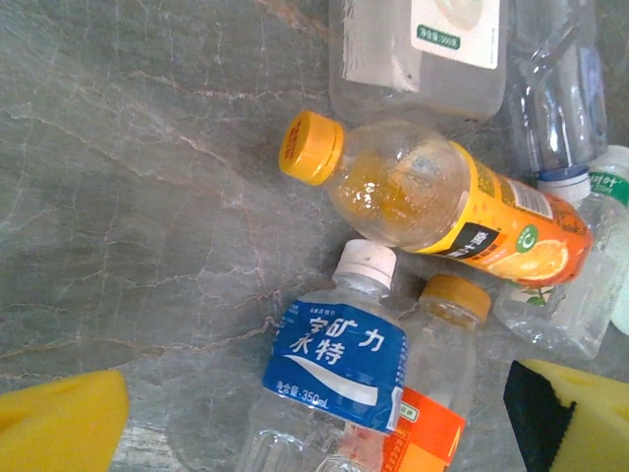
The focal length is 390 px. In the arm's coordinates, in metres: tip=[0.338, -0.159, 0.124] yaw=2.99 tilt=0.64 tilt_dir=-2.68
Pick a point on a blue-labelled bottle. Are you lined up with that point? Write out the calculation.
Blue-labelled bottle: pixel (338, 369)
Going straight down, the gripper lands at: (198, 289)
Gap right in the image ~ 0.044 m
Gap up in the image ~ -0.029 m
Image right, in the arm's axes = (cos(yaw), sin(yaw)) = (cos(2.99), sin(2.99)) = (-0.989, 0.151)
Image up, in the arm's axes = (-sin(yaw), cos(yaw)) = (-0.151, -0.989)
Move = gap right * image right + gap up * image up = 0.044 * (-0.989, 0.151) + (-0.029) * (-0.151, -0.989) = (-0.039, 0.035) m
Goal = tip + move = (0.338, -0.159) + (-0.039, 0.035) = (0.299, -0.124) m
Length of the move = sqrt((-0.039)**2 + 0.035**2) = 0.052 m
Lined up (within 0.02 m)? 0.052 >= 0.02, so no
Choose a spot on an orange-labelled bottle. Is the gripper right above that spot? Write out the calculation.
Orange-labelled bottle: pixel (471, 206)
Going straight down, the gripper lands at: (198, 289)
Gap right in the image ~ 0.114 m
Gap up in the image ~ 0.039 m
Image right, in the arm's axes = (cos(yaw), sin(yaw)) = (cos(2.99), sin(2.99)) = (-0.989, 0.151)
Image up, in the arm's axes = (-sin(yaw), cos(yaw)) = (-0.151, -0.989)
Move = gap right * image right + gap up * image up = 0.114 * (-0.989, 0.151) + 0.039 * (-0.151, -0.989) = (-0.119, -0.021) m
Goal = tip + move = (0.338, -0.159) + (-0.119, -0.021) = (0.219, -0.180) m
Length of the move = sqrt((-0.119)**2 + (-0.021)**2) = 0.121 m
Lined up (within 0.02 m)? 0.121 >= 0.02, so no
